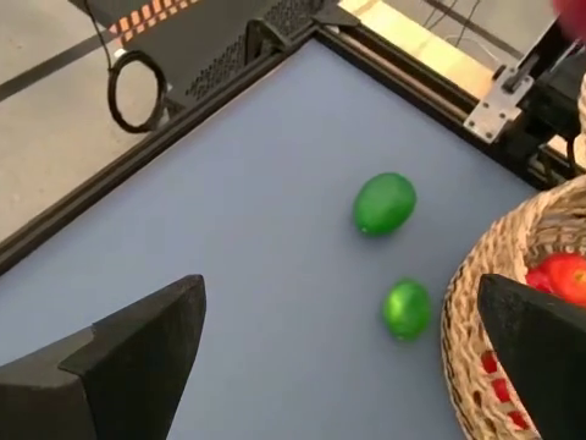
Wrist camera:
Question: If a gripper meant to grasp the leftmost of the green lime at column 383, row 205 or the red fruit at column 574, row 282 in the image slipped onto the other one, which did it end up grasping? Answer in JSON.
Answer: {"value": "the red fruit"}

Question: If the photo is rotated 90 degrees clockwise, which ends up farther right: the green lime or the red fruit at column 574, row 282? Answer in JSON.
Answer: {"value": "the green lime"}

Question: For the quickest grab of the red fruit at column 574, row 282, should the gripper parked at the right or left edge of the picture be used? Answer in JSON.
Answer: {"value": "right"}

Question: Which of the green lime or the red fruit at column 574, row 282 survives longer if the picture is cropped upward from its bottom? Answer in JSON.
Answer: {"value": "the green lime"}

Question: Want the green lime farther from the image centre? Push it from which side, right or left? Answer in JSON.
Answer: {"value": "left"}

